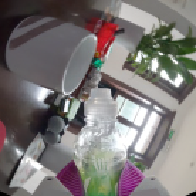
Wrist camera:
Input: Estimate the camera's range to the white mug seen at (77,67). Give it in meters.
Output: ~0.178 m
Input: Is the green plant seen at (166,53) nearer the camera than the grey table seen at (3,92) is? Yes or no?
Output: No
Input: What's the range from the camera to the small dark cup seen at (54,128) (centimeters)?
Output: ~35.0 cm
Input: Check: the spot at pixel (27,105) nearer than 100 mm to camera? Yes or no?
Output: No
